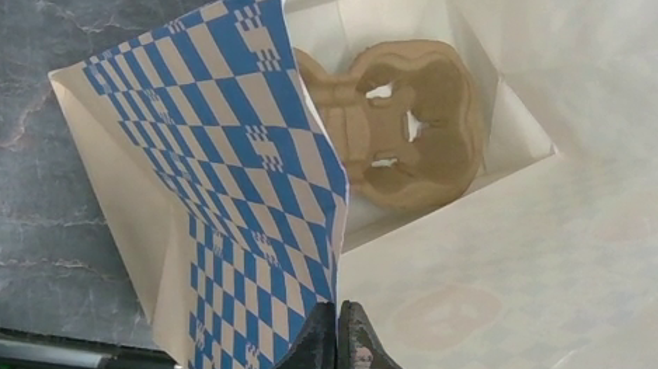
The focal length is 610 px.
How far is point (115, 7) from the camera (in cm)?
34.7
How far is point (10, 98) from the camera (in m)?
0.329
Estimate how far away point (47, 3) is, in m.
0.332
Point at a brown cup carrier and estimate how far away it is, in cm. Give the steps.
Pixel: (411, 167)
Endpoints: (377, 45), (421, 207)
Span in pixels = √((421 - 377)² + (207 - 45)²) = 168 px
Physical span ≈ 10.2 cm
Distance from the camera = focal length × physical span / span in pixels = 610 × 10.2 / 168 = 37.0 cm
